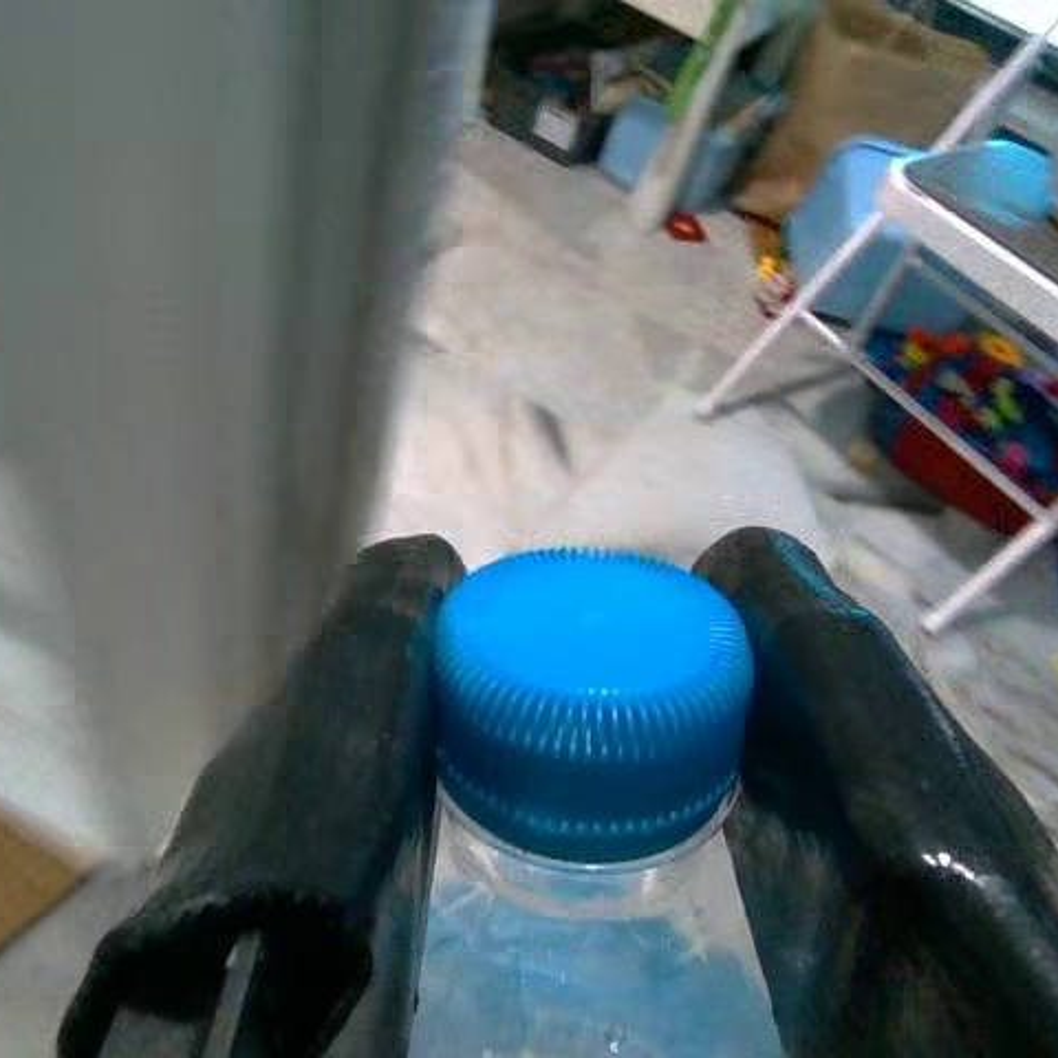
Measure the width of the bright blue ribbed cap from the image. (Unit: inches) Round it.
Answer:
1
